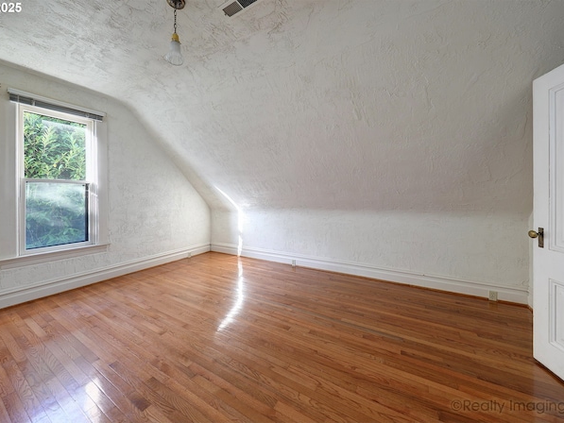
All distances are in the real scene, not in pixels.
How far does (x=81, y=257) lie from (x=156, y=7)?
304cm

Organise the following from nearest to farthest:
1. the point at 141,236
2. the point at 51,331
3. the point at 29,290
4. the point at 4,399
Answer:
the point at 4,399
the point at 51,331
the point at 29,290
the point at 141,236

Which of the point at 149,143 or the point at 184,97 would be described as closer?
the point at 184,97

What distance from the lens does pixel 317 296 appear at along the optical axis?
2.72m

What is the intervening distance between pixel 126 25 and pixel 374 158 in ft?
8.34

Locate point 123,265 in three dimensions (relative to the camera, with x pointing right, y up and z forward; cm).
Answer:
(-240, -82, 340)

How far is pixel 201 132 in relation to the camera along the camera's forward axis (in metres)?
3.12

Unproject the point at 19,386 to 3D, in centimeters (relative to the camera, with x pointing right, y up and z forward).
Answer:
(-165, -110, 141)

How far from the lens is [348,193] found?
3.09 m

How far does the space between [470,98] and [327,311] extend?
227 cm

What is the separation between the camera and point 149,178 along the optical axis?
370 cm

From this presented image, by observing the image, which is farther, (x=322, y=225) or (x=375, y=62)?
(x=322, y=225)

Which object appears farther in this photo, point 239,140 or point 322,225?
point 322,225

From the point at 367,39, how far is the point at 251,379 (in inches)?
101

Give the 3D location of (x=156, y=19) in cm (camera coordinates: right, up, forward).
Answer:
(-96, 147, 172)

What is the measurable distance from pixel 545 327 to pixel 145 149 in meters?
4.84

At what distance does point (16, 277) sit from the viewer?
2469 millimetres

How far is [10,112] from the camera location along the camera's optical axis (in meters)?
2.36

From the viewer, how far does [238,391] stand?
1.37 meters

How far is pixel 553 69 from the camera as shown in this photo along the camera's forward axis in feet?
5.09

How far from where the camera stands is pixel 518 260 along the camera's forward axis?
2486 mm

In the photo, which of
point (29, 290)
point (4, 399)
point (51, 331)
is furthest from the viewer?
point (29, 290)

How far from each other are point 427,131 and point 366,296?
1893 millimetres
